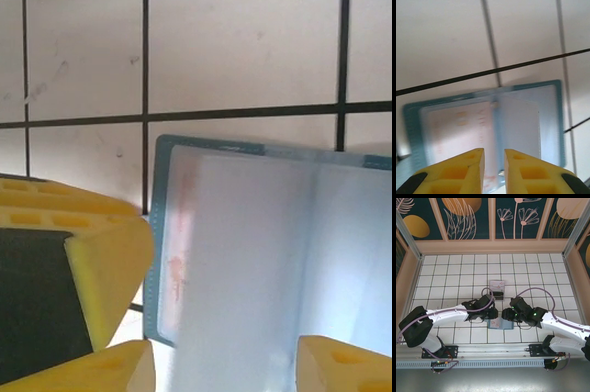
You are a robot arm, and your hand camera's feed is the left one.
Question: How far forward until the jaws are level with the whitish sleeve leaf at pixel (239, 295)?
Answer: 8.4 centimeters

